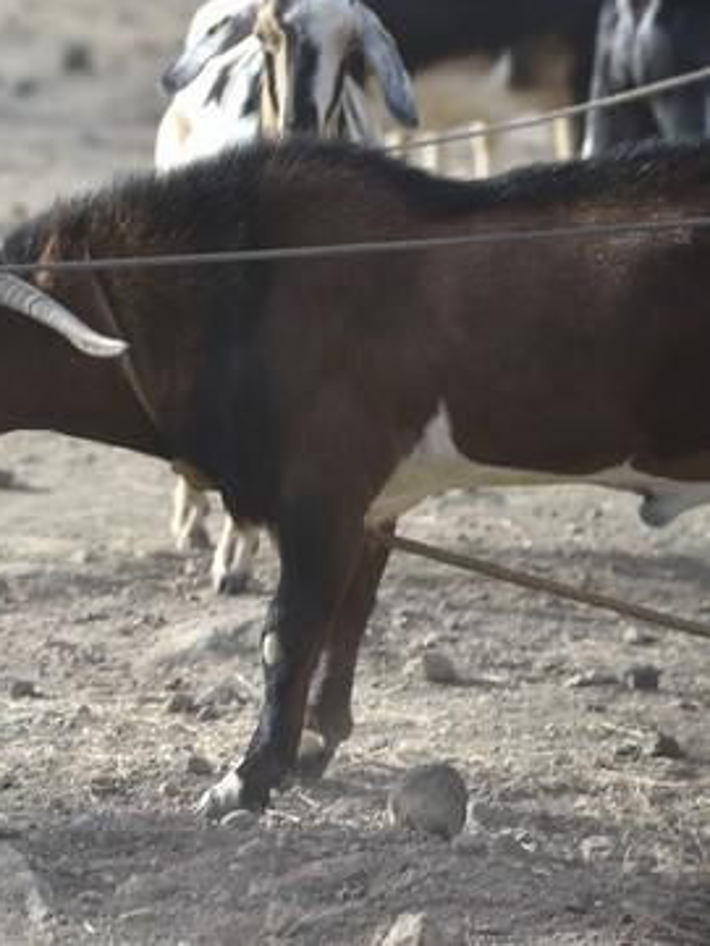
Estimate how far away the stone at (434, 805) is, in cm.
1091.4
